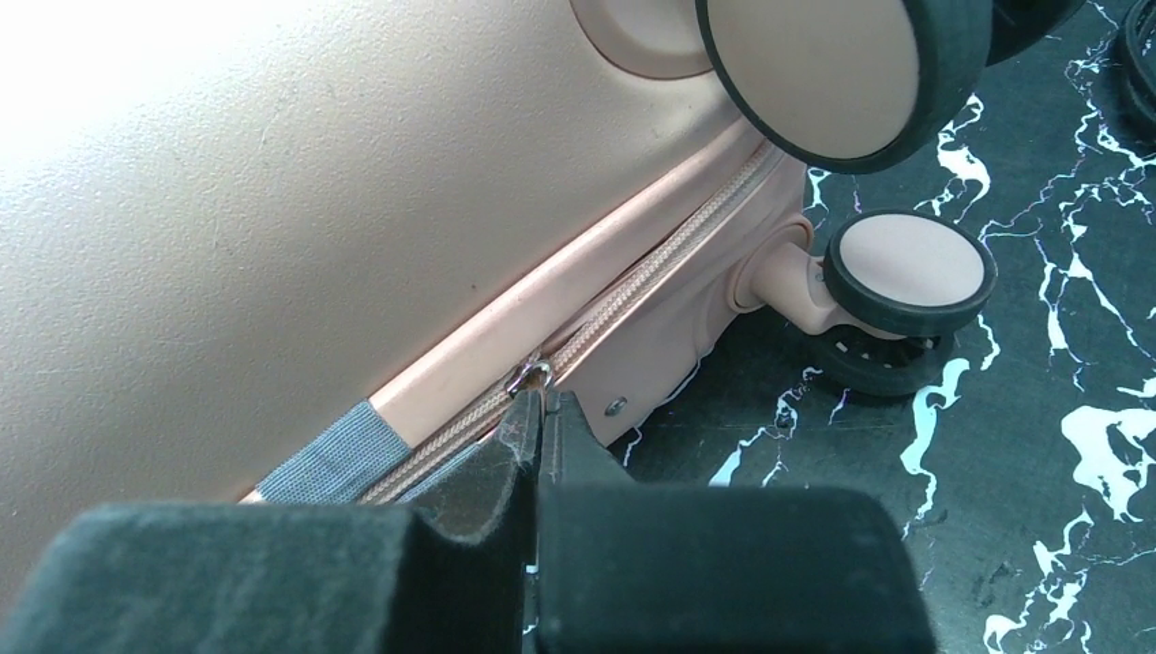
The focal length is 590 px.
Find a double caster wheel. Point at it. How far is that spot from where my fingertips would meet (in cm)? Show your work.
Where the fingertips would meet: pixel (547, 403), depth ≈ 14.9 cm
Double caster wheel: pixel (908, 269), depth ≈ 20.3 cm
Forward = object depth - fingertip depth = 20.3 - 14.9 = 5.4 cm
Right of the fingertips ≈ 12.2 cm
Down from the fingertips ≈ -4.0 cm
Distance = √(forward² + right² + down²) = √(5.4² + 12.2² + (-4.0)²) = 13.9 cm
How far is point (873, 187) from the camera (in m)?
0.284
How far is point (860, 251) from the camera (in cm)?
20.9
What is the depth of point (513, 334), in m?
0.146
